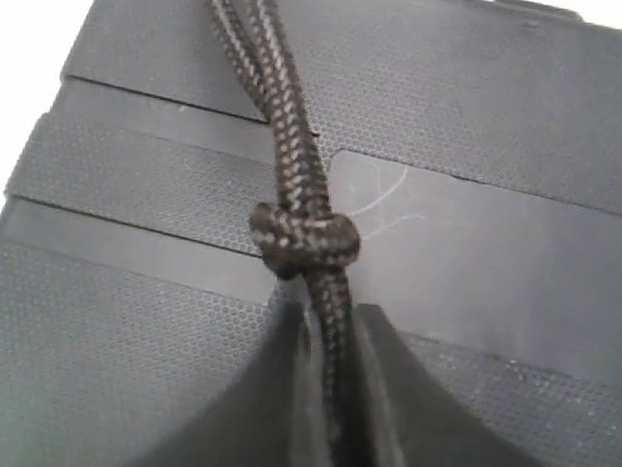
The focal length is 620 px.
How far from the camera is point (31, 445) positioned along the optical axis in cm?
14.4

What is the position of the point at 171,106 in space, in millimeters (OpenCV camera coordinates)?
(-39, -35, 172)

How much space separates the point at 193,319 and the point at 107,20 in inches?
3.68

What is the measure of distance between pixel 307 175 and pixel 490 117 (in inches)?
2.67

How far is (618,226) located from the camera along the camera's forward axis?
15.6 cm

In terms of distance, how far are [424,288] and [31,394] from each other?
95 mm

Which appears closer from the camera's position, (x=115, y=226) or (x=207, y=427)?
(x=207, y=427)

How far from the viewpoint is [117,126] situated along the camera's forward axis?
17.0 centimetres

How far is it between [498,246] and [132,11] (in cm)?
12.4

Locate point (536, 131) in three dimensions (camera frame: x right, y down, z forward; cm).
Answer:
(6.2, -2.8, 16.6)

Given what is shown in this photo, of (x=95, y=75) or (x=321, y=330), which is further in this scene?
(x=95, y=75)

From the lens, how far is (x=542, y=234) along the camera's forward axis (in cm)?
15.6

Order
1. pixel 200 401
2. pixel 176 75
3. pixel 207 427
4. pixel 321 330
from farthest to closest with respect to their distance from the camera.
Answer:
pixel 176 75 → pixel 200 401 → pixel 321 330 → pixel 207 427

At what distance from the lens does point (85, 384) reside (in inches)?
5.81

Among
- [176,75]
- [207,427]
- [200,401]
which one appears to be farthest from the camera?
[176,75]

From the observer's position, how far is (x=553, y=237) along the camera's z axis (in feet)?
0.510

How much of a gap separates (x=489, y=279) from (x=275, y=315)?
54 millimetres

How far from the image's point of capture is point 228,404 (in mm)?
81

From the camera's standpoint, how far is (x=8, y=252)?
0.159 metres

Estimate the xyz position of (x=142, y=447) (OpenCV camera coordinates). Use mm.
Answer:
(-38, 48, 143)

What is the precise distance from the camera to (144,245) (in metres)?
0.158

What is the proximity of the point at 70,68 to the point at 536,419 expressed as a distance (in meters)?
0.152

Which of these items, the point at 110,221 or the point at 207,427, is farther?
the point at 110,221
